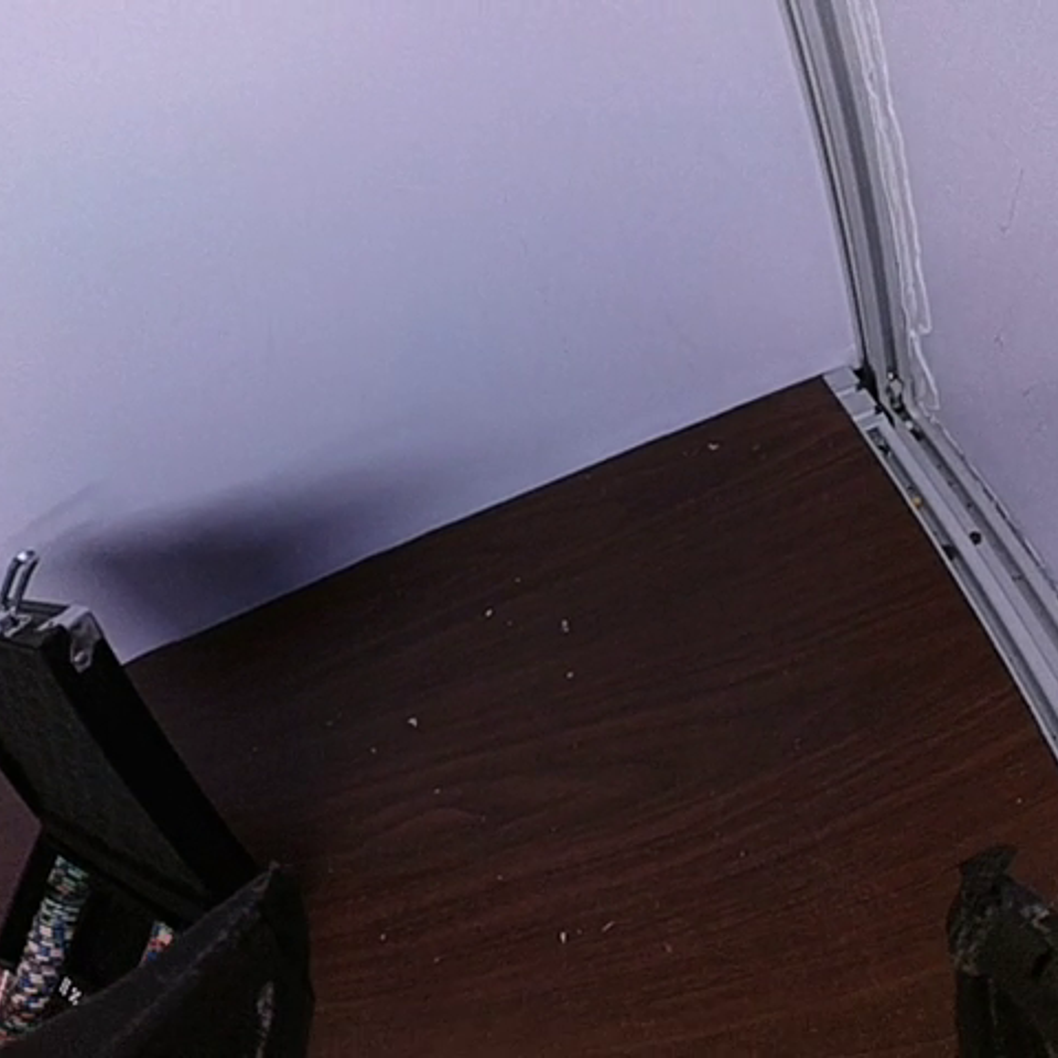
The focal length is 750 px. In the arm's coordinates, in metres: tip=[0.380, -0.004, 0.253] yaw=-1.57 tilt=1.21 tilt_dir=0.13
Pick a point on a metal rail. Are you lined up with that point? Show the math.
Metal rail: pixel (1026, 640)
Going straight down, the gripper lands at: (821, 1036)
Offset right in the image ~ 0.137 m
Offset up in the image ~ 0.180 m
Image right, in the arm's axes = (cos(yaw), sin(yaw)) = (cos(-1.57), sin(-1.57)) = (0.001, -1.000)
Image up, in the arm's axes = (-sin(yaw), cos(yaw)) = (1.000, 0.001)
Move = offset right * image right + offset up * image up = 0.137 * (0.001, -1.000) + 0.180 * (1.000, 0.001) = (0.180, -0.137) m
New position = tip + move = (0.380, -0.004) + (0.180, -0.137) = (0.560, -0.141) m
Length of the move = sqrt(0.180**2 + (-0.137)**2) = 0.226 m
Lined up (within 0.02 m)? 0.226 >= 0.02, so no
